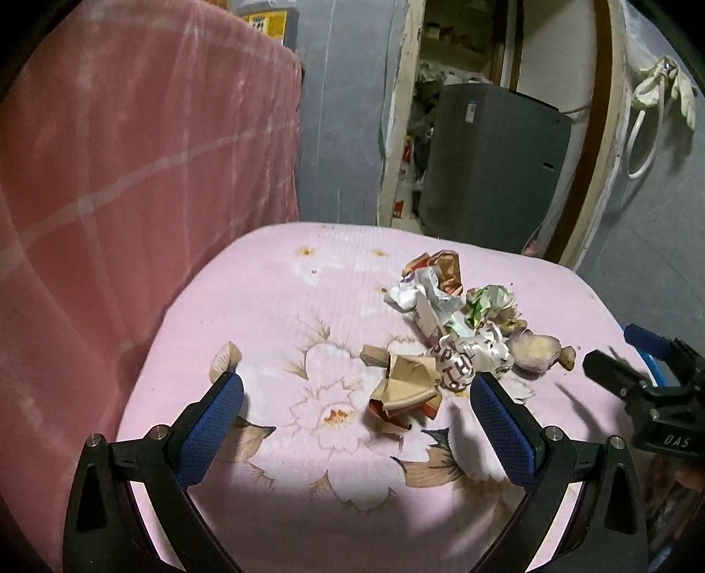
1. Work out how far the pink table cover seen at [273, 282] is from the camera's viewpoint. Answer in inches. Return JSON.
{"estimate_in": 7.8}
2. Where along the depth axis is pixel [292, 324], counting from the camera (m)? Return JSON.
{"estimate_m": 0.166}
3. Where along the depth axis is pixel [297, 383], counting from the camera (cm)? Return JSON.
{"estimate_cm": 13.3}
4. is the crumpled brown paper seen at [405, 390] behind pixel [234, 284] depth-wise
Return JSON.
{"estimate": false}
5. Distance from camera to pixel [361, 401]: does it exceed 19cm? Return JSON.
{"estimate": false}
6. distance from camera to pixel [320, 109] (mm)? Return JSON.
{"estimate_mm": 499}
